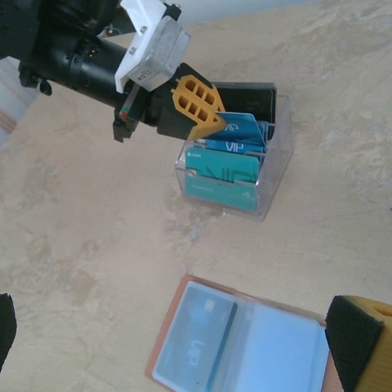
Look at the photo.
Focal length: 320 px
Query: If I want the fingers aimed exactly at the card holder located at (x=242, y=344), how do I shift them without going forward (cm)? Format: JSON Use signs: + is left and up.
Result: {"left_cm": -6.4, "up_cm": -17.0}
Query: How much distance separates the camera from the card holder located at (x=242, y=344) (cm)? Format: JSON
Result: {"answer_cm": 27.9}
